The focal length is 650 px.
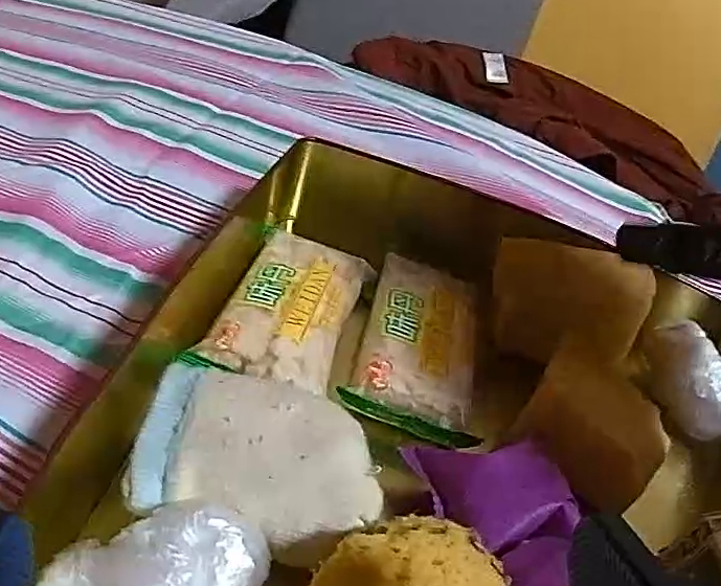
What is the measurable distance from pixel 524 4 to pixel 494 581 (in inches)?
38.52

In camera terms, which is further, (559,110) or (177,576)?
(559,110)

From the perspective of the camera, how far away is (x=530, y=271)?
0.302 metres

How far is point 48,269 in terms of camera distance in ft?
0.878

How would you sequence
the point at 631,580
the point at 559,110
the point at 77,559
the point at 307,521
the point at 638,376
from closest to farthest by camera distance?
the point at 631,580, the point at 77,559, the point at 307,521, the point at 638,376, the point at 559,110

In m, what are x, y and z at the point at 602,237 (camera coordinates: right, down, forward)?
(0.177, -0.042, 0.446)

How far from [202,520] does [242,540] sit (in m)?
0.012

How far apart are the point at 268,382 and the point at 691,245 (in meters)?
0.148

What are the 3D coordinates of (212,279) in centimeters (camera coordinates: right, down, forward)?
(-5.7, -0.5, 24.5)

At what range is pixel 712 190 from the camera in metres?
0.958

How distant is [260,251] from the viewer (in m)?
0.295

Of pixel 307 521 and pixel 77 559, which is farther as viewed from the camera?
pixel 307 521

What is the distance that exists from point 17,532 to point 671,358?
11.96 inches

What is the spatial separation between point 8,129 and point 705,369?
41.6 centimetres

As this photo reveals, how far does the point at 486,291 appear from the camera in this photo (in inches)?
12.76

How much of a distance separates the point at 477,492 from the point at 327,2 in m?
0.950

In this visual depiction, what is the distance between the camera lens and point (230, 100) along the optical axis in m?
0.441

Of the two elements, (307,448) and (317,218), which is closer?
(307,448)

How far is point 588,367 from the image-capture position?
0.269m

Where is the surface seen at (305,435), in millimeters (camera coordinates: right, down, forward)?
(-16, 41, 183)

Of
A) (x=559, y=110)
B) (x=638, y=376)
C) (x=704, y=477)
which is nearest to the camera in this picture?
(x=704, y=477)

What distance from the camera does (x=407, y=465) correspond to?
0.237 meters

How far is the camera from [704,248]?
19.2 cm
